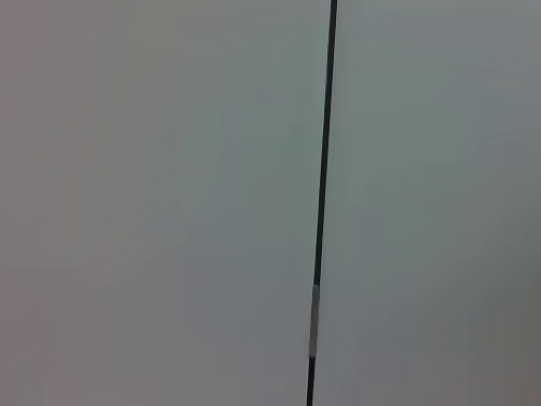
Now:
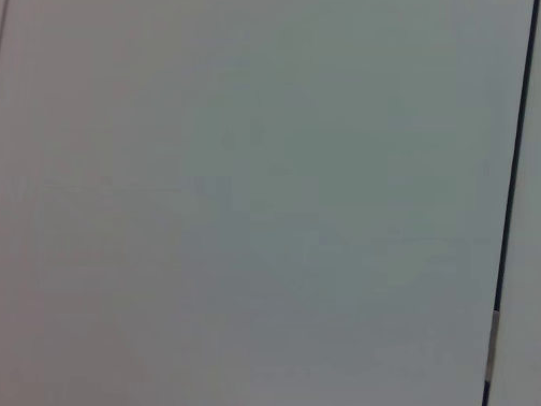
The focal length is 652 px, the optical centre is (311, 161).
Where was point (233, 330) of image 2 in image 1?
[45, 339]
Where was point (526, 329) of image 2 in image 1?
[348, 301]
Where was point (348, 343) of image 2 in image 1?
[171, 338]
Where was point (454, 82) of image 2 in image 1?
[262, 58]
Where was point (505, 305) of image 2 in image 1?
[326, 280]
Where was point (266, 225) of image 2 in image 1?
[74, 222]
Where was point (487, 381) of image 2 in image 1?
[314, 359]
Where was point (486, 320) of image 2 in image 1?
[309, 297]
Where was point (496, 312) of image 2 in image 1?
[318, 288]
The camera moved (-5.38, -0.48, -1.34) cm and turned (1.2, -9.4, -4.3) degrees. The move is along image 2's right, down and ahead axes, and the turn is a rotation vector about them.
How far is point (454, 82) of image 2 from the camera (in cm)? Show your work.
Match in image 1: (262, 58)
Lens distortion: small
Corrected for the turn = (262, 58) rotated by (-1.2, 9.4, 4.3) degrees = (376, 72)
Parallax in x = 376 - 454 = -78 px
Pixels from centre = 376 - 311 = 65 px
Depth = (focal length * move right - pixels from centre * move ahead) / parallax = (652 * (-5.38) - 65 * (-1.34)) / (-78) = (-3507.76 - (-87.1)) / (-78) = -3420.66 / (-78) = 43.9 cm
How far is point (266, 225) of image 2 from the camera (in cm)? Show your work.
Match in image 1: (74, 222)
Lens distortion: small
Corrected for the turn = (74, 222) rotated by (-1.2, 9.4, 4.3) degrees = (185, 220)
Parallax in x = 185 - 266 = -81 px
Pixels from centre = 185 - 311 = -126 px
Depth = (focal length * move right - pixels from centre * move ahead) / parallax = (652 * (-5.38) - (-126) * (-1.34)) / (-81) = (-3507.76 - 168.84) / (-81) = -3676.6 / (-81) = 45.4 cm
